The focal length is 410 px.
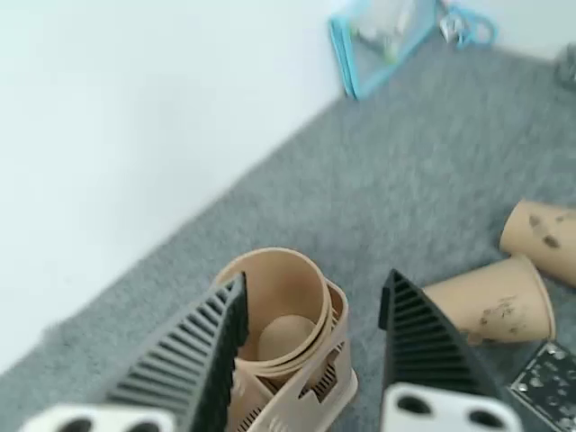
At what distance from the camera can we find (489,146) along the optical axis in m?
0.460

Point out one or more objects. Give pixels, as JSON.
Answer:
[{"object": "paper cup", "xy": [281, 310]}, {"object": "basket", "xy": [341, 390]}]

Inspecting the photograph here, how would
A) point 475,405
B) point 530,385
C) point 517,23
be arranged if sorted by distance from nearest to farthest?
point 475,405
point 530,385
point 517,23

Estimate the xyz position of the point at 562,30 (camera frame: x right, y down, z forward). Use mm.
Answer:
(361, -255, 529)

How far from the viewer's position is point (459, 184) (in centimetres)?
44.1

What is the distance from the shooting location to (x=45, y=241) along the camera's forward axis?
0.437 meters

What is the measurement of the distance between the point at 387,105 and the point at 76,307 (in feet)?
1.531

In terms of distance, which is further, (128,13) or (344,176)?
(344,176)

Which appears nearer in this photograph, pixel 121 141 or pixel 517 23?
pixel 121 141

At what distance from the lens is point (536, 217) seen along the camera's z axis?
0.392 m

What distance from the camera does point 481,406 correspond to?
2.95 inches

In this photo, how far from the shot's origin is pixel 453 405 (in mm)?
75

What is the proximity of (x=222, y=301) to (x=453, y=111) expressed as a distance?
18.64 inches

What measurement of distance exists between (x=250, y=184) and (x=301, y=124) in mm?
149

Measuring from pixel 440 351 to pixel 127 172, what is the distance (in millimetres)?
436

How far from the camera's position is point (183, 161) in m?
0.503

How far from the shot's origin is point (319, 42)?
555 mm

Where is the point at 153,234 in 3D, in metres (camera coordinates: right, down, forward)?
(-0.171, 0.012, 0.523)
